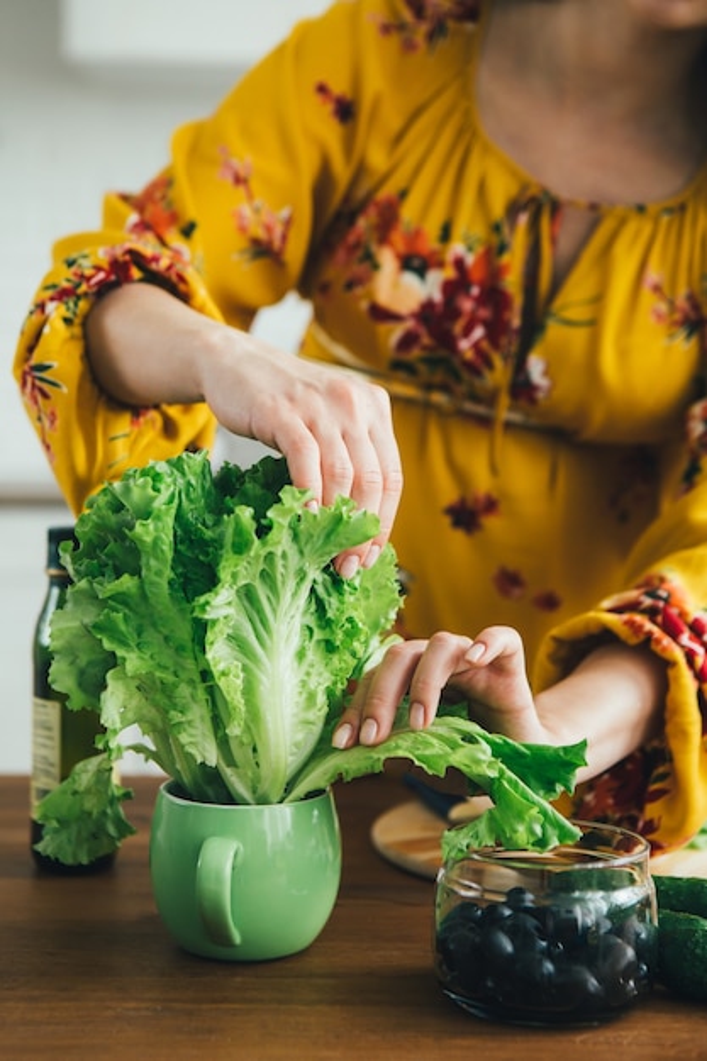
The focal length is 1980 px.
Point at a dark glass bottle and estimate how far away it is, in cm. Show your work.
Location: (55, 714)
Edge pixels: (51, 527), (61, 873)
Size in the image = sqrt((61 - 51)^2 + (873 - 527)^2) = 346 px
True size ≈ 19.9 cm
Distance from the camera = focal length * true size / size in the image = 1980 * 19.9 / 346 = 113.9 cm
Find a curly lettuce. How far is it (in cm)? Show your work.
Location: (246, 656)
Edge pixels: (63, 560), (572, 829)
Size in the image = sqrt((572 - 63)^2 + (829 - 560)^2) = 576 px
True size ≈ 27.5 cm
Distance from the camera = focal length * true size / size in the image = 1980 * 27.5 / 576 = 94.5 cm
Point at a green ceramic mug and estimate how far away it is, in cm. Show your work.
Location: (244, 873)
Edge pixels: (150, 866), (339, 878)
Size in the image = sqrt((339 - 150)^2 + (878 - 866)^2) = 189 px
True size ≈ 9.2 cm
Distance from the camera = focal length * true size / size in the image = 1980 * 9.2 / 189 = 96.4 cm
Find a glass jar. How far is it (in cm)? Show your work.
Location: (548, 929)
Edge pixels: (434, 955), (655, 905)
Size in the image = sqrt((655 - 434)^2 + (955 - 905)^2) = 227 px
True size ≈ 10.2 cm
Distance from the camera = focal length * true size / size in the image = 1980 * 10.2 / 227 = 89.0 cm
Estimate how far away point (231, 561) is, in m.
0.91
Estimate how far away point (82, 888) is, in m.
1.08
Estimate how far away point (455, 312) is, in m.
1.36
